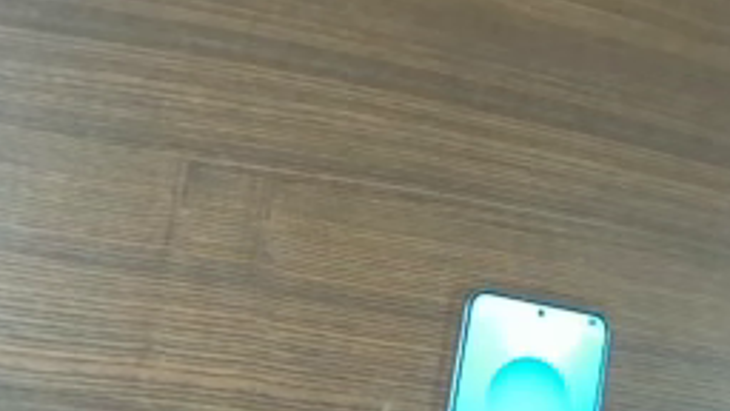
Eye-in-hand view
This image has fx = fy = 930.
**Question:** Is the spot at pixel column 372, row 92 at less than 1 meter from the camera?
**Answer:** yes

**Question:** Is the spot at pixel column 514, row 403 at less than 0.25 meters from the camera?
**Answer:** no

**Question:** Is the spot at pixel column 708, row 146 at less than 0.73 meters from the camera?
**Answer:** yes

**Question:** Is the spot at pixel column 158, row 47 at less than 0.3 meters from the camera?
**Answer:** no

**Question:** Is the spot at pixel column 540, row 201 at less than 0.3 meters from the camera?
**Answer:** no

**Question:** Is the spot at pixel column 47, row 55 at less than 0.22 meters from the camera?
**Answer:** no

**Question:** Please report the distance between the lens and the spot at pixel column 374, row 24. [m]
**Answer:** 0.436 meters

